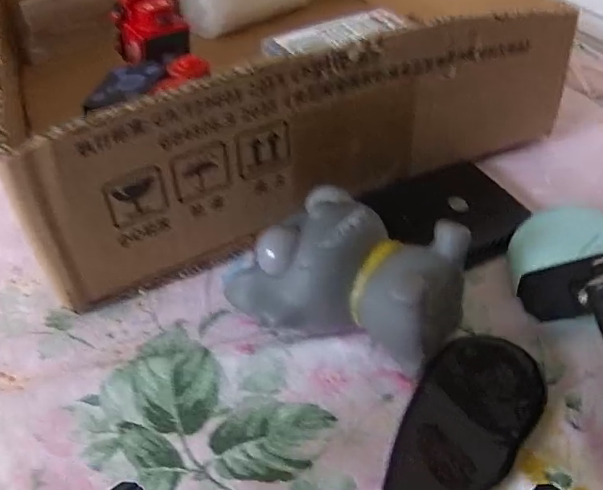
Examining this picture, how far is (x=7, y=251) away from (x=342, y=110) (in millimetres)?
158

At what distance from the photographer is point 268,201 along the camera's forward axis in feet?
0.750

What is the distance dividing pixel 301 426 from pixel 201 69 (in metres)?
0.168

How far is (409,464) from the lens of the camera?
0.513 ft

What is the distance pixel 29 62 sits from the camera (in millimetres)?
351

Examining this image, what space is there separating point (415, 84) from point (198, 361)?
0.132 m

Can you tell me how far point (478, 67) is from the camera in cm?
23.7

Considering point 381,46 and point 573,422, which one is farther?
point 381,46

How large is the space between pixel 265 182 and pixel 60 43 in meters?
0.219

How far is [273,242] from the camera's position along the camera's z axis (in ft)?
0.618

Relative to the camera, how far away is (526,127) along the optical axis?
10.85 inches

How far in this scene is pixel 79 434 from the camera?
17.9cm

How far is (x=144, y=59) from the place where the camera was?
0.298 m

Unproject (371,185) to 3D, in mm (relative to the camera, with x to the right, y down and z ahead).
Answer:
(29, -25, 251)

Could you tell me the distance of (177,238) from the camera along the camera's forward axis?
0.217 m

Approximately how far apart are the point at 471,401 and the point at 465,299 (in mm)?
54

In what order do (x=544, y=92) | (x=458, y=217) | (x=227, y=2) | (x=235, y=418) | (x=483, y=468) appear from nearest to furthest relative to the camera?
(x=483, y=468)
(x=235, y=418)
(x=458, y=217)
(x=544, y=92)
(x=227, y=2)

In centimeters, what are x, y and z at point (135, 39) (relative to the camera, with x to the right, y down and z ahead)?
(-8.6, -10.9, 29.3)

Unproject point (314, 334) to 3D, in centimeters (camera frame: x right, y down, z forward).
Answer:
(0.4, 3.1, 20.4)

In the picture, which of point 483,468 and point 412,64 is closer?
point 483,468

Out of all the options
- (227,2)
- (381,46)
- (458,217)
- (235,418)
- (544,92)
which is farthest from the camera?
(227,2)

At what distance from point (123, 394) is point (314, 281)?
0.074 meters

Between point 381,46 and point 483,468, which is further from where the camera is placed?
point 381,46
